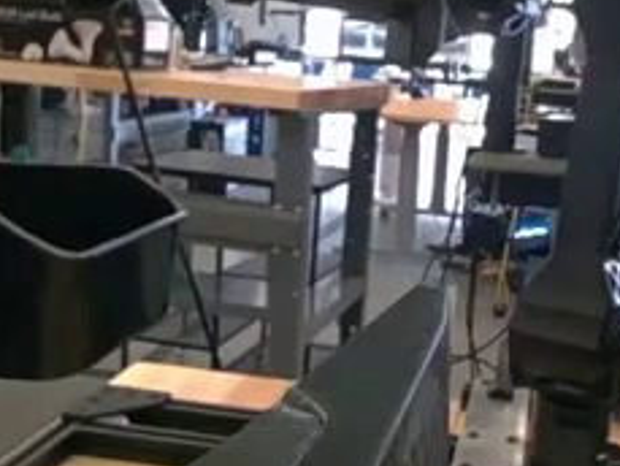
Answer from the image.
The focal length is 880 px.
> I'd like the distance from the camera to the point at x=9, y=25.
228.2 cm
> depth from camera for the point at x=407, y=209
355.0 cm
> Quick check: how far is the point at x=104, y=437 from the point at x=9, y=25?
181.3 cm
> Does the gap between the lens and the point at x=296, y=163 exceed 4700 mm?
no
